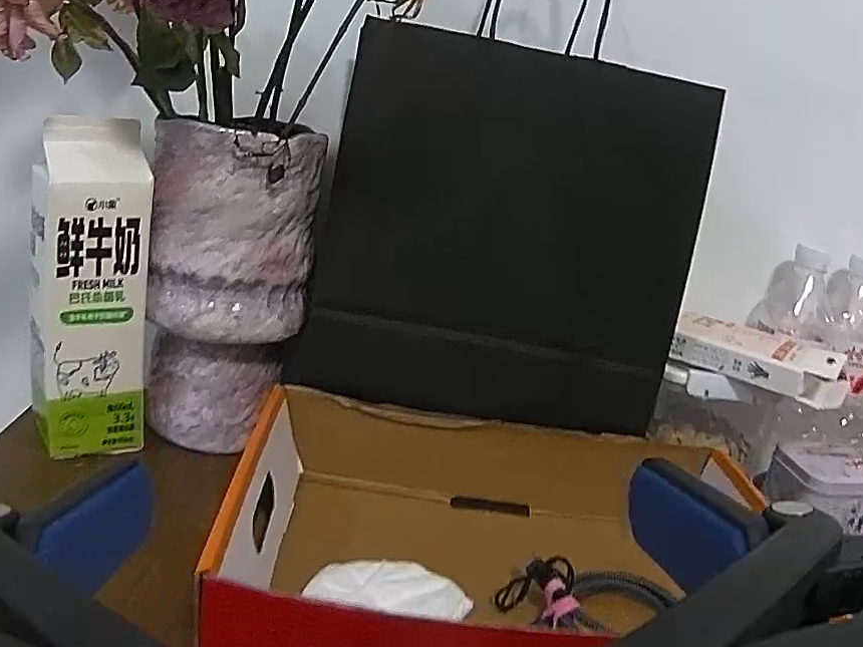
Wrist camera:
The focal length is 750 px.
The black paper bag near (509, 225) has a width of 25.0 cm.
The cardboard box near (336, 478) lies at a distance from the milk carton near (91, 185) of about 26.7 cm.
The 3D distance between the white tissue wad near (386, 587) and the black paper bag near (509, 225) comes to 24.8 cm.
